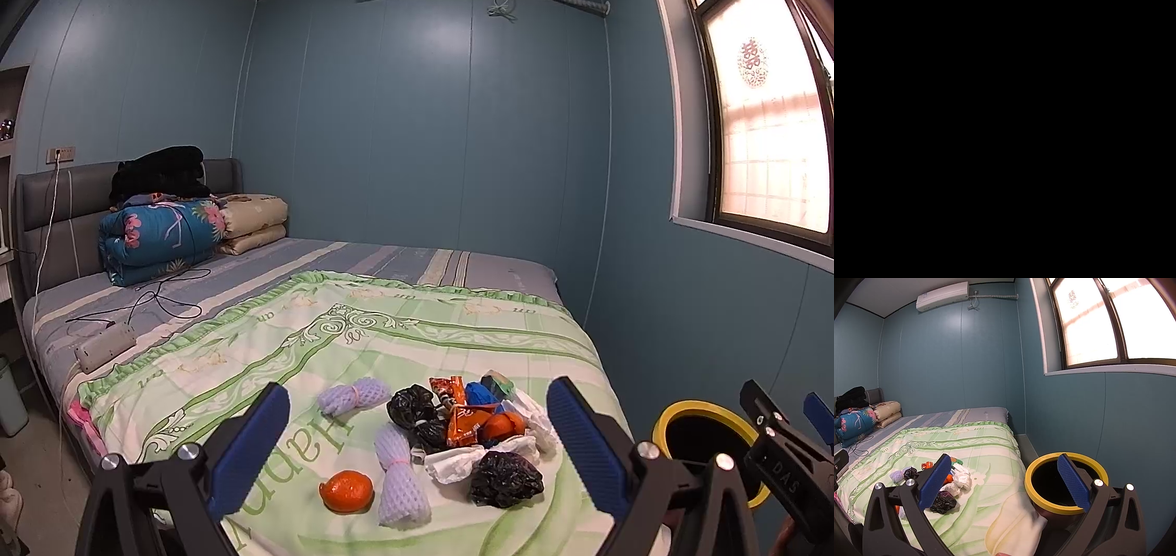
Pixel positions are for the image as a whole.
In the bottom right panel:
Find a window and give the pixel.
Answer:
(1101,321)

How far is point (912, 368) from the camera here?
1.633 meters

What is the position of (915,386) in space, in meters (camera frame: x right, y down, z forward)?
(-1.417, -0.482, 1.714)

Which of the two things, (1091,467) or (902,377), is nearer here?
(1091,467)

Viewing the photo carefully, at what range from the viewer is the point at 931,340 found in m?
1.548

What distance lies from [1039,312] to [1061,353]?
43.3 centimetres

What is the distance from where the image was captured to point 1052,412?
2.954 ft

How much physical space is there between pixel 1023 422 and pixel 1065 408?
126.6cm

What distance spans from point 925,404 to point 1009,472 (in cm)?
188.9

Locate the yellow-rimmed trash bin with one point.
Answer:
(1049, 483)

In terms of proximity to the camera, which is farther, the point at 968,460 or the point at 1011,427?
the point at 1011,427

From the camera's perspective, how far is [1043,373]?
1003 mm

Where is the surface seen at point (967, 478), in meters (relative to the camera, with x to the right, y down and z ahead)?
(-0.124, 0.203, 0.389)

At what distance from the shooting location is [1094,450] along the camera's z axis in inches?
17.67

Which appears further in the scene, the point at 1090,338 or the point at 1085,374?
the point at 1090,338

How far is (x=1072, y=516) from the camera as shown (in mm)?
218

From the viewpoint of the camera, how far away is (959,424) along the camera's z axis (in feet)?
3.786

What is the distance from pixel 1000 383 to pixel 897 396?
72.40 inches

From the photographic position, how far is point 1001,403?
1.874m
